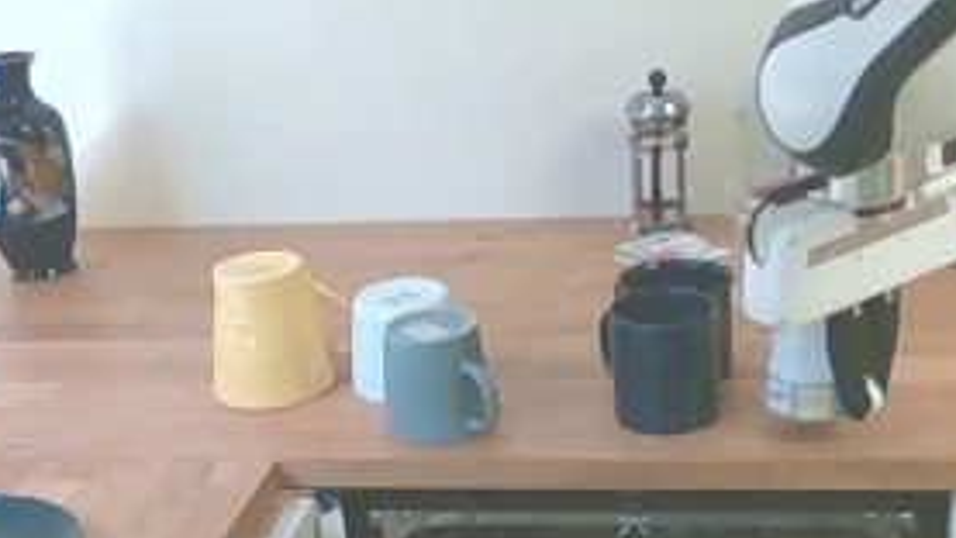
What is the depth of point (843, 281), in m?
0.942
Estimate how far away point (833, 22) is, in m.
0.752
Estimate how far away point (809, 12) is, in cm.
77.2
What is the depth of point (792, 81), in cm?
77.8
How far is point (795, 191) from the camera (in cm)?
91.2
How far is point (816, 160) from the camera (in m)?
0.792
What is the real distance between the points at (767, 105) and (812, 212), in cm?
13.5
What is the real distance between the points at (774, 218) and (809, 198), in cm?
3.3
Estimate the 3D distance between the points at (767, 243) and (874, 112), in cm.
16.5
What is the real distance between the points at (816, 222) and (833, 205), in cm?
2.2
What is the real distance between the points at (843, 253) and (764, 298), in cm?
6.8
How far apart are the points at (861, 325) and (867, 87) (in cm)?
26.6
